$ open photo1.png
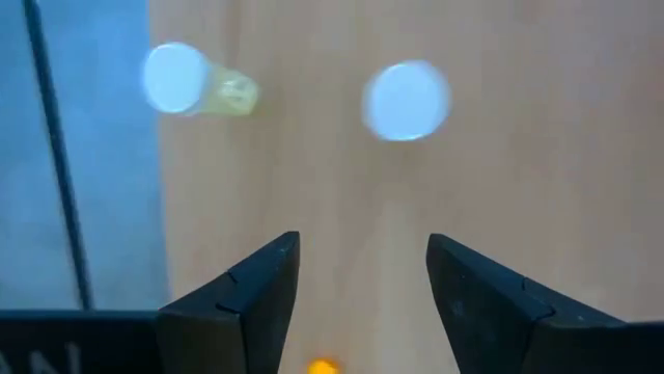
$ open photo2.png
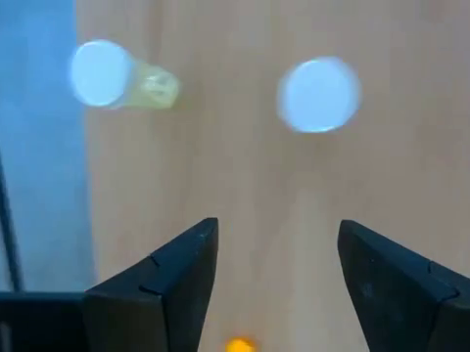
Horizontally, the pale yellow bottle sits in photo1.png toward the left.
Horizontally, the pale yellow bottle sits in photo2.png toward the left.
